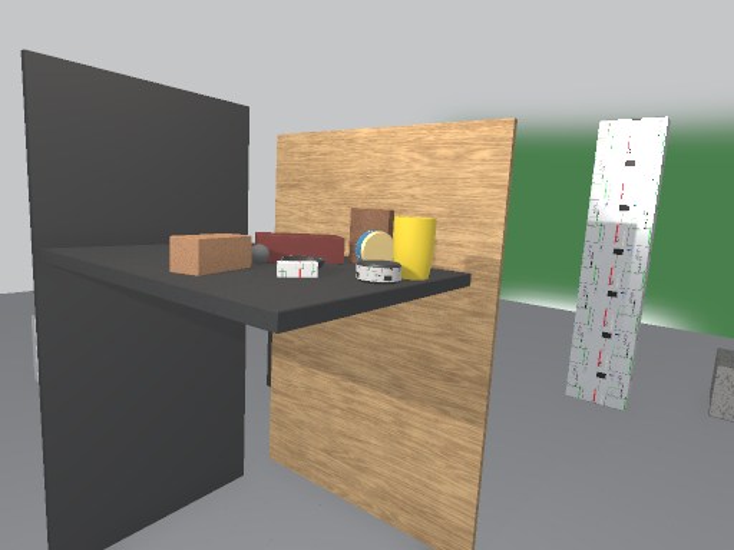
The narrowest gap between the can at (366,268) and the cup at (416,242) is 1.6 cm.
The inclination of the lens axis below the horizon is 9 deg.
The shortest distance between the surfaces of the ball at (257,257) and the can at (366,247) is 18.7 cm.
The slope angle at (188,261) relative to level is 90 deg.
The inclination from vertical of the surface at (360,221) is 0 deg.
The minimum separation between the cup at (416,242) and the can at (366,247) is 5.6 cm.
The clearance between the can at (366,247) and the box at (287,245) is 6.6 cm.
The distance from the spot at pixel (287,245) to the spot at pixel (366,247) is 18.5 cm.
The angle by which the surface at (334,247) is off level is 90 deg.
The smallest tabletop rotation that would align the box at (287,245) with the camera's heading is 73 deg.
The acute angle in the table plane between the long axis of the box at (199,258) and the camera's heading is 22 deg.
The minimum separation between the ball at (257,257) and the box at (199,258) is 3.3 cm.
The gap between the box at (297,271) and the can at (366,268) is 7.1 cm.
